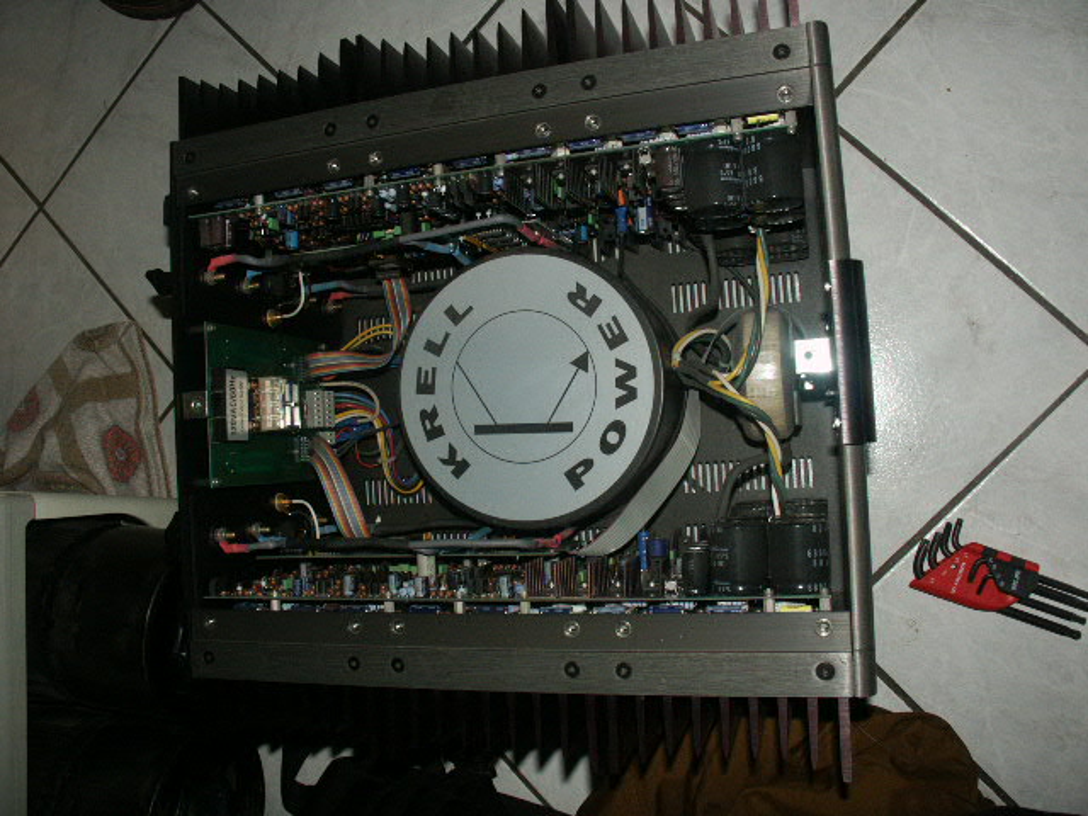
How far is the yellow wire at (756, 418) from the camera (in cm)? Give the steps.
Edge pixels: (715, 372), (783, 474)
Physical size ≈ 8.3 cm
Size in the image = sqrt((783 - 715)^2 + (474 - 372)^2) = 123 px
Focal length ≈ 880 px
Distance = focal length * physical size / size in the image = 880 * 8.3 / 123 = 59.4 cm
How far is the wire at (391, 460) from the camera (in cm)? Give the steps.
Edge pixels: (379, 418), (418, 492)
Physical size ≈ 7.1 cm
Size in the image = sqrt((418 - 379)^2 + (492 - 418)^2) = 84 px
Distance = focal length * physical size / size in the image = 880 * 7.1 / 84 = 74.4 cm
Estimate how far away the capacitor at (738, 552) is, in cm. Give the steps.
Edge pixels: (738, 518), (738, 596)
Physical size ≈ 4.8 cm
Size in the image = 596 - 518 = 78 px
Distance = focal length * physical size / size in the image = 880 * 4.8 / 78 = 54.2 cm
